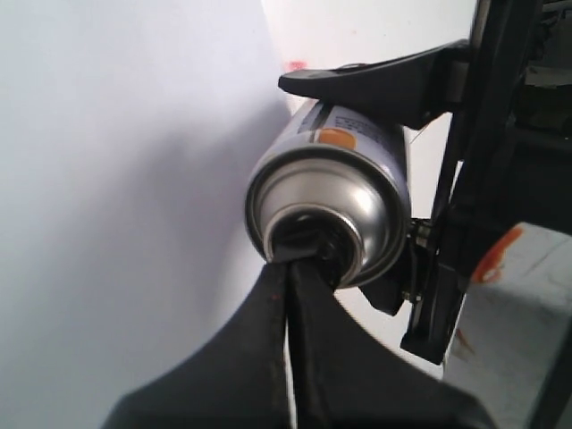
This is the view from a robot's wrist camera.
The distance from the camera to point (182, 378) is 6 centimeters.
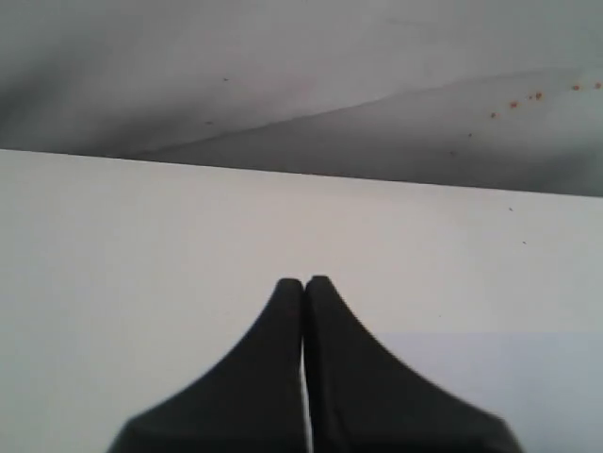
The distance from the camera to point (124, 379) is 37 centimeters.
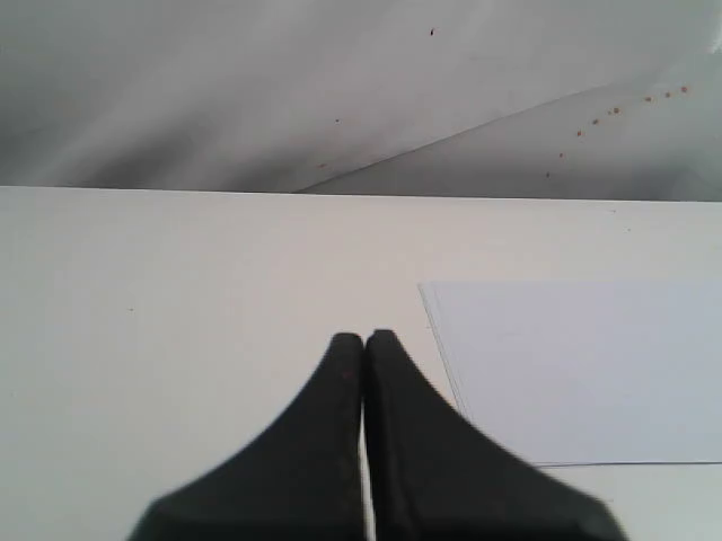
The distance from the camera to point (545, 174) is 82 centimeters.
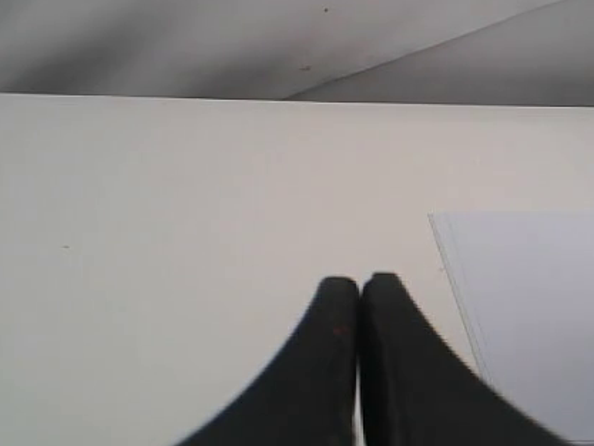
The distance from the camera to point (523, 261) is 48 centimeters.
